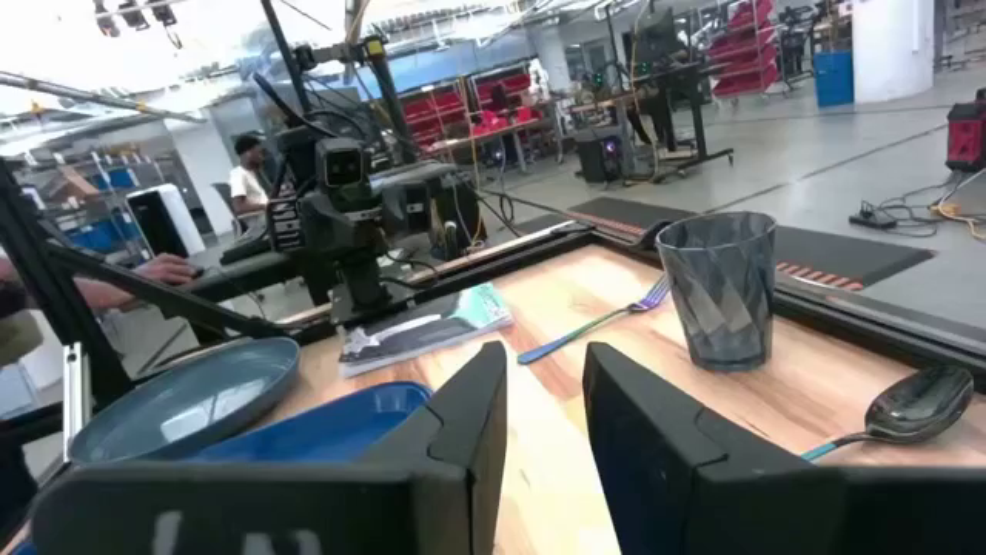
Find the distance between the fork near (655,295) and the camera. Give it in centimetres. 58.3
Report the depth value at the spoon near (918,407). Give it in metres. 0.303
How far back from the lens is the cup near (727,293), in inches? 15.0
